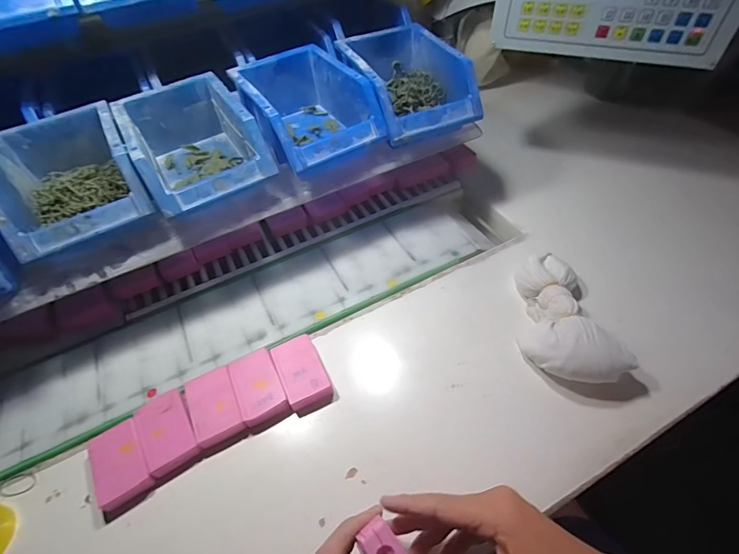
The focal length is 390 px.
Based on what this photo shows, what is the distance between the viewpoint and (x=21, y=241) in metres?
0.351

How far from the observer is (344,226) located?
0.559 meters

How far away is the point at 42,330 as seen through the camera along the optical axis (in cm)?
45.6

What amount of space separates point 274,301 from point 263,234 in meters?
0.128

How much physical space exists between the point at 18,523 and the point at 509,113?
846 mm

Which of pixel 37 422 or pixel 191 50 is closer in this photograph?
pixel 37 422

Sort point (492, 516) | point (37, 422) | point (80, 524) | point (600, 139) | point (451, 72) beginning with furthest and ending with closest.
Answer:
point (600, 139)
point (451, 72)
point (37, 422)
point (80, 524)
point (492, 516)

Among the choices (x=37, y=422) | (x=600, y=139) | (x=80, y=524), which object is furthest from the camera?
(x=600, y=139)

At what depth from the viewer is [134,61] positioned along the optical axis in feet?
1.729

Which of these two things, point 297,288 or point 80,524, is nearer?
point 80,524

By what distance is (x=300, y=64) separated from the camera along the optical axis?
511 mm

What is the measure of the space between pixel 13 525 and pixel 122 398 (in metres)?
0.125

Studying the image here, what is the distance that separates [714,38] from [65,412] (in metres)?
0.789

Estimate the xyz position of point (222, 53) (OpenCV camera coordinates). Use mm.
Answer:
(-216, -328, 570)

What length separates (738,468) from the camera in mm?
848

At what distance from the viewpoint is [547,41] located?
1.540 feet

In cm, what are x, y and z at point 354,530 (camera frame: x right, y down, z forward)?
(-1.1, 17.3, 26.5)

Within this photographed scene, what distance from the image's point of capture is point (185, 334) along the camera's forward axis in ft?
1.475

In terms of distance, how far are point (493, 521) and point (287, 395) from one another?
0.703ft

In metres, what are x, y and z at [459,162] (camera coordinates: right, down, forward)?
(0.143, -0.181, 0.616)

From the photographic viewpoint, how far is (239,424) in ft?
1.228

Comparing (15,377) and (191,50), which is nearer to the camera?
(15,377)
